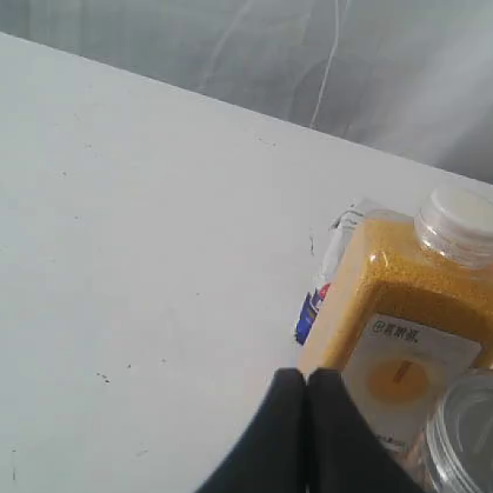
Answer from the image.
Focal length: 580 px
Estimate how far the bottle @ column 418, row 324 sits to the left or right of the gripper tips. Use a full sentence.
In the left-right direction, the bottle @ column 418, row 324 is displaced from the claw by 0.05 m to the right.
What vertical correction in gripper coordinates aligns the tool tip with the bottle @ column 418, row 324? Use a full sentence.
The gripper's vertical error to the bottle @ column 418, row 324, expressed in its own frame, is 0.05 m down.
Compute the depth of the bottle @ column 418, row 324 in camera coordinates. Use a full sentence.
The distance between the lens and the bottle @ column 418, row 324 is 0.27 m.
